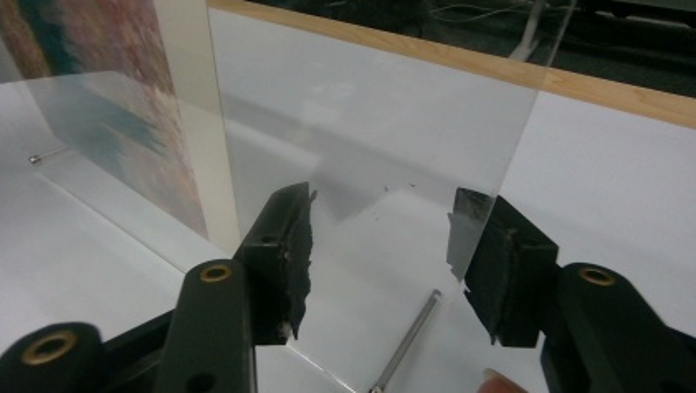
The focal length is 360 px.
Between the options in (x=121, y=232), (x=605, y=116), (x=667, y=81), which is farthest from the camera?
(x=667, y=81)

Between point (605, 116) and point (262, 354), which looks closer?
point (262, 354)

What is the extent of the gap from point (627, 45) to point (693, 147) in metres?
1.786

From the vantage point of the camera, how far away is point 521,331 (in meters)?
0.082

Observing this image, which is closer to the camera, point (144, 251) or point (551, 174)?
point (144, 251)

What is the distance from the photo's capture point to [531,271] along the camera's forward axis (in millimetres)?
77

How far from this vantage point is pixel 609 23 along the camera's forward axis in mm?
1738

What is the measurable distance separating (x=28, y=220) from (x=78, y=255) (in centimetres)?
6.2

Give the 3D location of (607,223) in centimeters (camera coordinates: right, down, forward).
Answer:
(16.6, 1.7, 22.8)

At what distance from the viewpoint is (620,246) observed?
21.7 cm

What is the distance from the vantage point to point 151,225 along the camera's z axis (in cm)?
24.8

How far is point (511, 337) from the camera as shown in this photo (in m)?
0.083

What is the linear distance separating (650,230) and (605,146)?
79 mm

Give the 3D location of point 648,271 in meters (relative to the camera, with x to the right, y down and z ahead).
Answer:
(0.173, 0.043, 0.206)

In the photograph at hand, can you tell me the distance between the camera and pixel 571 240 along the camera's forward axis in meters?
0.222

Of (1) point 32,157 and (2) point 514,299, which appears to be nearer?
(2) point 514,299

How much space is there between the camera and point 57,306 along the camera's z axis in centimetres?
21.2

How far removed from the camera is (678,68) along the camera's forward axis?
1471mm

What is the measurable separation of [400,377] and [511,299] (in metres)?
0.118

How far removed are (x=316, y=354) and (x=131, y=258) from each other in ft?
0.460

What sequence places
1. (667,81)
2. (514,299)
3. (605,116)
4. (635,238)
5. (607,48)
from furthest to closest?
(607,48) > (667,81) > (605,116) > (635,238) > (514,299)

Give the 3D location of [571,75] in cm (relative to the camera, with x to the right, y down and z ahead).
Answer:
(23.1, -12.6, 37.0)

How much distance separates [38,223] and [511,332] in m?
0.313
